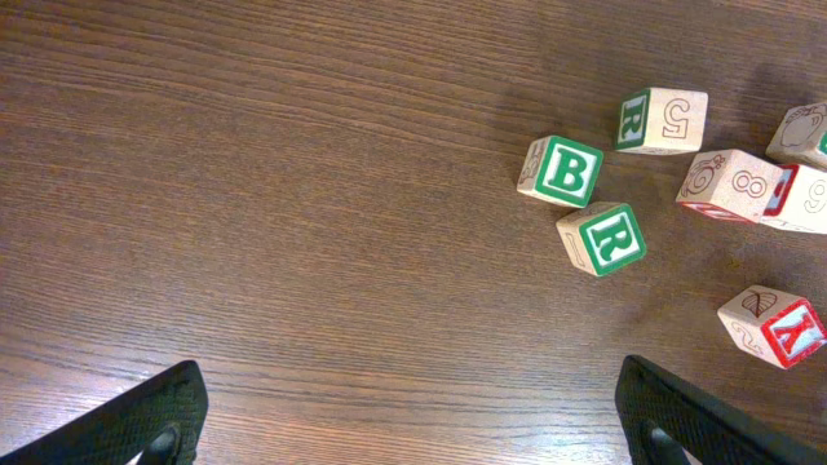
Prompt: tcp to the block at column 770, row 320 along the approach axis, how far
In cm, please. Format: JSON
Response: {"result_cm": 11.2}

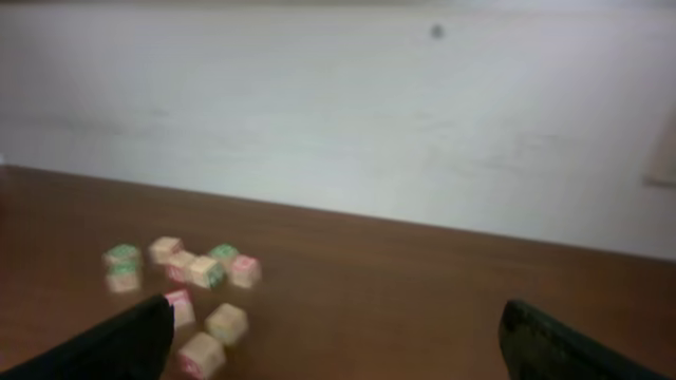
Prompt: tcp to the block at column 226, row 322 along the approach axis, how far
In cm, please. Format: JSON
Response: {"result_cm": 22.2}

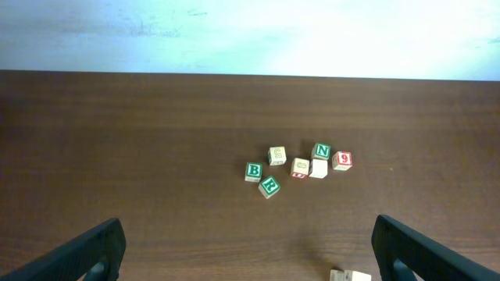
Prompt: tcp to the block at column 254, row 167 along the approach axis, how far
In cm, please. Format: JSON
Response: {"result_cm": 35.6}

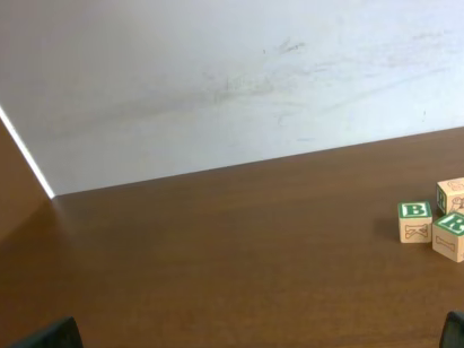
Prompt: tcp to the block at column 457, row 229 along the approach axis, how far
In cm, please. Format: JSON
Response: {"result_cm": 21.5}

